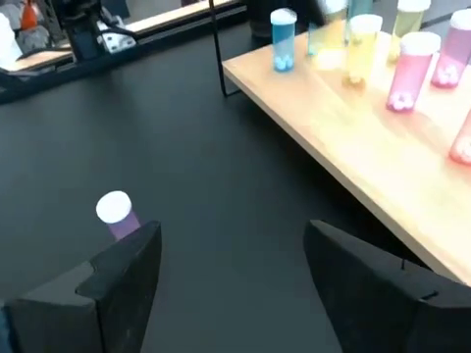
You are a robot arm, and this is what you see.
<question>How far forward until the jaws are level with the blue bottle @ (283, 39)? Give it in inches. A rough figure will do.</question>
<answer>11</answer>
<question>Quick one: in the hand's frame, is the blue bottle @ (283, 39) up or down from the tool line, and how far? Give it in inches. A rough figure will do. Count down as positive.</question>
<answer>-3</answer>
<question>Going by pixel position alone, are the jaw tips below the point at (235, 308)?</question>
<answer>no</answer>
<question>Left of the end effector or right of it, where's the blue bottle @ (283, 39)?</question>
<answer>right</answer>
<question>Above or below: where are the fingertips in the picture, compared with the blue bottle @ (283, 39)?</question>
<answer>below</answer>
